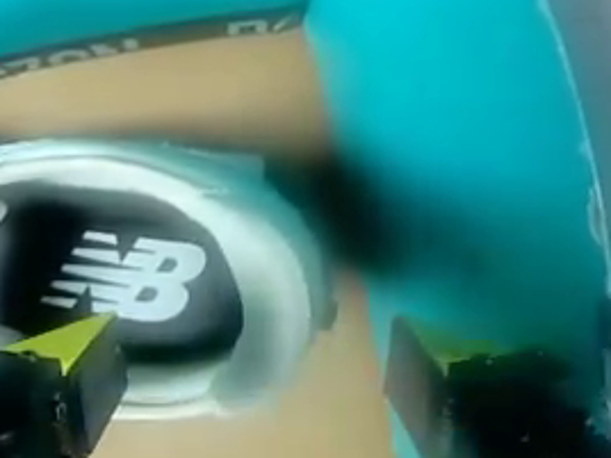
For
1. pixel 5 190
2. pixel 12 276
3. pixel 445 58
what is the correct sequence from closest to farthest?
1. pixel 445 58
2. pixel 5 190
3. pixel 12 276

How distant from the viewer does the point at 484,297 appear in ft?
0.38

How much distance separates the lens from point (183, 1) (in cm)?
16.0

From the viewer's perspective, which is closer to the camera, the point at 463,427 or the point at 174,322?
the point at 463,427

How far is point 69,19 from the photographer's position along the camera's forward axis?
150 millimetres

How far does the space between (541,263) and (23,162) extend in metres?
0.13

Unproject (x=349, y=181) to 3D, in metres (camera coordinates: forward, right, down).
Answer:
(0.205, 0.019, -0.020)

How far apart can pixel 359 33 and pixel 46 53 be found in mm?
132

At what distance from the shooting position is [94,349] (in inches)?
3.60

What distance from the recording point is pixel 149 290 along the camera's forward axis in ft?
0.53

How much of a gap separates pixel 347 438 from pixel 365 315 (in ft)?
0.21

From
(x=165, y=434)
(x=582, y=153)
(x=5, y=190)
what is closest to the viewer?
(x=582, y=153)

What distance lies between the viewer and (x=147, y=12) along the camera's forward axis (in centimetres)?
16.2

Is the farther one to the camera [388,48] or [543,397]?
[388,48]

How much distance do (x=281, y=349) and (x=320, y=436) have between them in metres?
0.14

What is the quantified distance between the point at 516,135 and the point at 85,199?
0.14 meters

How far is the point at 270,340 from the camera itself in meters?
0.10

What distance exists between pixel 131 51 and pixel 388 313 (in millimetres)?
161

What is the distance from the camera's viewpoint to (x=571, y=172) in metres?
0.07

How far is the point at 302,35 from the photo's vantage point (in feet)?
0.69

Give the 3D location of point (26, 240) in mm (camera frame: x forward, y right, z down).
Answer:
(154, -100, 7)

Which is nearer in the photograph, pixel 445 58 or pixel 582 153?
pixel 582 153

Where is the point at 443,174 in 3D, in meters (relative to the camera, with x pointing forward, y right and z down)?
(0.122, 0.036, -0.013)
